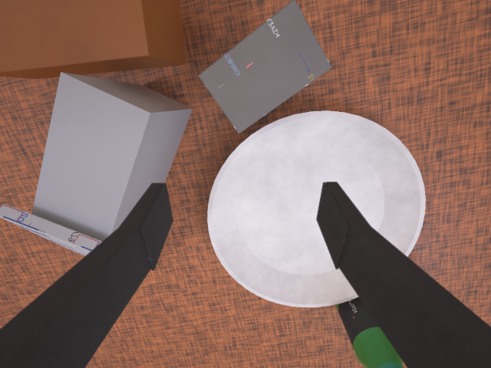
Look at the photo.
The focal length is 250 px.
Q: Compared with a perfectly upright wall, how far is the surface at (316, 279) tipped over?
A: 53 degrees
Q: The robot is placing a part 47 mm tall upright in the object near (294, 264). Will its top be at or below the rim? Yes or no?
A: no
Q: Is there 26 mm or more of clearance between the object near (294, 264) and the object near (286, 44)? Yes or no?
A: no
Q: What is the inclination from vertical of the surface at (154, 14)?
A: 16 degrees
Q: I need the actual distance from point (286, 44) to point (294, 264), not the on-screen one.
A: 256 mm
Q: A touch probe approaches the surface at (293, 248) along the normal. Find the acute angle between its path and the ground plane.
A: 90 degrees
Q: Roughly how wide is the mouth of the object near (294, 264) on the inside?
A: 229 mm
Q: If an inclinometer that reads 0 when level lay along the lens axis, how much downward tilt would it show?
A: 72 degrees
